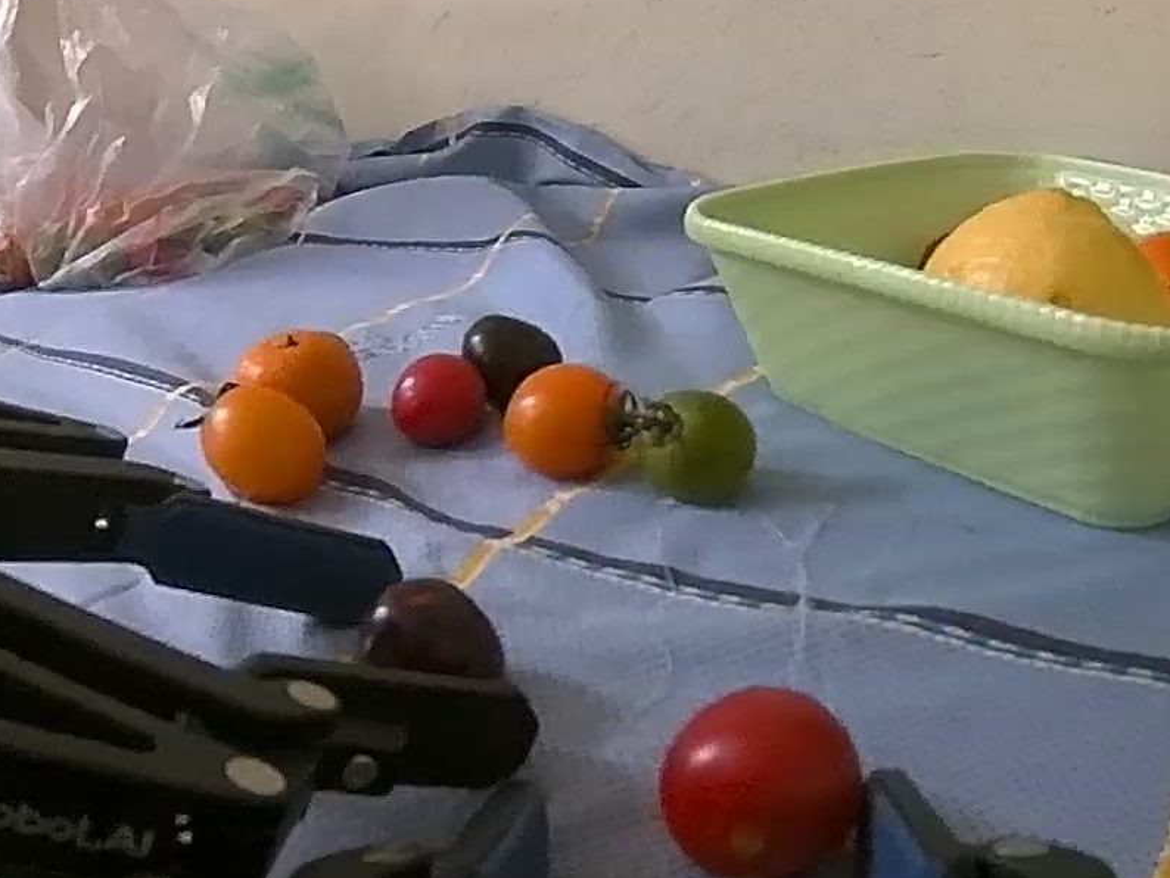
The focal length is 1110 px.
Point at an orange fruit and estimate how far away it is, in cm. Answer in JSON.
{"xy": [261, 442], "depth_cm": 26.0}
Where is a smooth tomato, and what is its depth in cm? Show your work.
Pixel: (761, 787)
Endpoints: (674, 837), (847, 733)
Size in pixels = √((847 − 674)² + (837 − 733)²) = 202 px
Real size ≈ 2.8 cm
Distance = focal length × real size / size in pixels = 1110 × 2.8 / 202 = 15.4 cm
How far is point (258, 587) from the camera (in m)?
0.199
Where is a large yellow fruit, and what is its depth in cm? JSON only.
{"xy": [1046, 242], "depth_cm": 23.3}
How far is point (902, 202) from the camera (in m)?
0.356
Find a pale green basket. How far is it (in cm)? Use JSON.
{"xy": [1111, 422], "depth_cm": 21.6}
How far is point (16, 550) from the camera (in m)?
0.170
